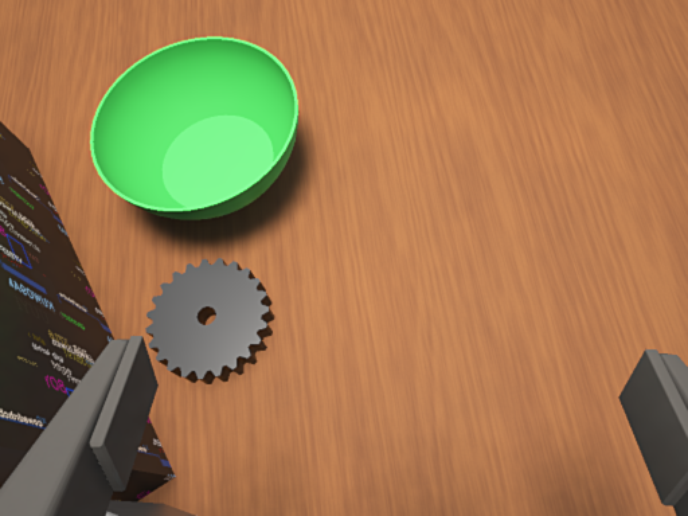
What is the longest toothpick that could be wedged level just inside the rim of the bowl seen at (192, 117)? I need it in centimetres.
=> About 9 cm.
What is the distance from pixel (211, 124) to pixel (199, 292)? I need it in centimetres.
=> About 9 cm.
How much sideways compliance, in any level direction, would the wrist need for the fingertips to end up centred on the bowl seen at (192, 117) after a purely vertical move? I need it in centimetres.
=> About 15 cm.
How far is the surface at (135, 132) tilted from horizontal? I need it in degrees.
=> About 60°.
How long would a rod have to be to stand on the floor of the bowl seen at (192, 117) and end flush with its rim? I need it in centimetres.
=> About 3 cm.
